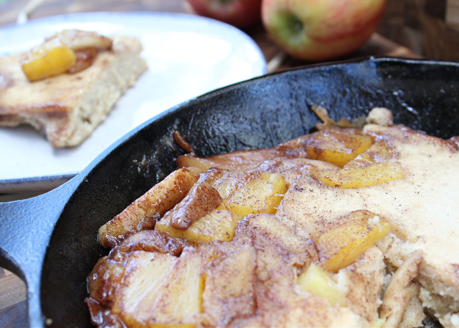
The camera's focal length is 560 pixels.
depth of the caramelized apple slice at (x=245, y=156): 27.0 cm
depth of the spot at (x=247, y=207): 23.2 cm
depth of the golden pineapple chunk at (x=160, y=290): 19.8 cm
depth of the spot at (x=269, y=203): 23.5 cm
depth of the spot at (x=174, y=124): 26.5 cm
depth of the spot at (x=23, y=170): 31.4 cm
